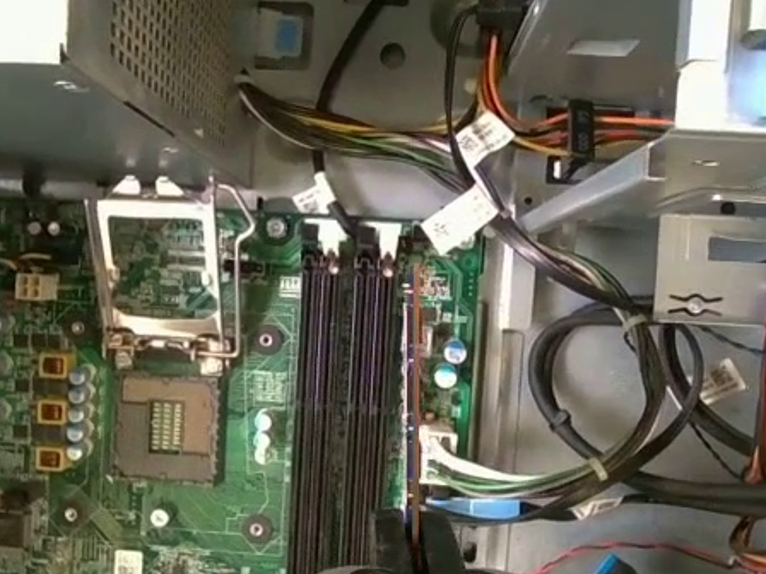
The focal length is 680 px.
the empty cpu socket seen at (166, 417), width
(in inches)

Something like 1.6in.

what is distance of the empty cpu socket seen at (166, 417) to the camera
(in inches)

I'd estimate 10.5in.

